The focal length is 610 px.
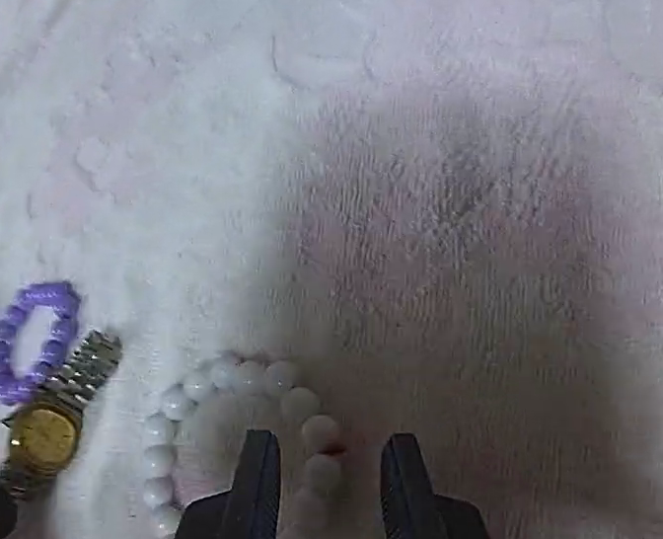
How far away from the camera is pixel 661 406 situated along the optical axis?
0.379ft

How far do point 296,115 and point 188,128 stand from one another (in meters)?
0.050

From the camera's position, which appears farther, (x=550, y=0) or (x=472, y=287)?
(x=550, y=0)

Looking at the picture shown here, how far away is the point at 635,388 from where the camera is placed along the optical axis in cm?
11.9

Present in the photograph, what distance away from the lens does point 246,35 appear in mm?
232

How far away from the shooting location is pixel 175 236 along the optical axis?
7.98 inches

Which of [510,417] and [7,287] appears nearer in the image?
[510,417]

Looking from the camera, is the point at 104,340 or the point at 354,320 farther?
the point at 104,340

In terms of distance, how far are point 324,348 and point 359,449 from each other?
0.029 metres

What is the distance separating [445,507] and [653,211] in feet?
0.292

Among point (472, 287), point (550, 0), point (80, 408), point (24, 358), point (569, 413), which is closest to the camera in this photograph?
point (569, 413)

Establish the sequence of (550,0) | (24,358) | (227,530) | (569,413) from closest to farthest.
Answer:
(227,530)
(569,413)
(550,0)
(24,358)

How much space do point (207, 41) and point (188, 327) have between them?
0.429 feet

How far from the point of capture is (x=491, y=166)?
6.17 inches

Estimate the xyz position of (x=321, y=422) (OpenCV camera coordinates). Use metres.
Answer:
(-0.003, 0.038, 0.150)

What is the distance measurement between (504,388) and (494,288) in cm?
2.5

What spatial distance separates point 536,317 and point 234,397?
3.31 inches

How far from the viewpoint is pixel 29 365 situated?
0.220 meters

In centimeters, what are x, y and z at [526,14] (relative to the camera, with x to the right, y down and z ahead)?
(6.1, -8.0, 17.2)

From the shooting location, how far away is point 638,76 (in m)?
0.147

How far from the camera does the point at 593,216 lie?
0.456 ft

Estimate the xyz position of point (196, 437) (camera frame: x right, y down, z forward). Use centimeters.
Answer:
(-3.8, 4.8, 16.6)

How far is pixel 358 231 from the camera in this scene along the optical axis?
168mm
